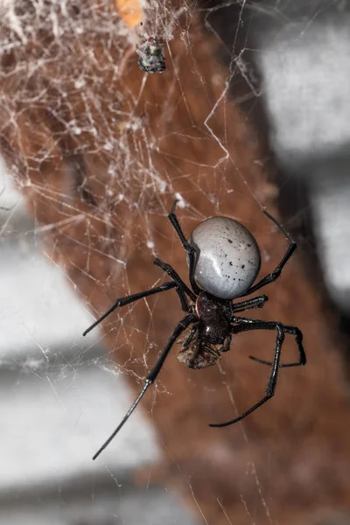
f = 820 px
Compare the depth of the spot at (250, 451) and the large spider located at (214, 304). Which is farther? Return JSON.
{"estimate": "spot at (250, 451)"}

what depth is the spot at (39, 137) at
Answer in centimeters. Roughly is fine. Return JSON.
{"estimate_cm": 19}

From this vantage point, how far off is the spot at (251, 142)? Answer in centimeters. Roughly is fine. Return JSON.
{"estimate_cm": 20}

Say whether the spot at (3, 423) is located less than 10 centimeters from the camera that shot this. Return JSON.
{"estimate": false}

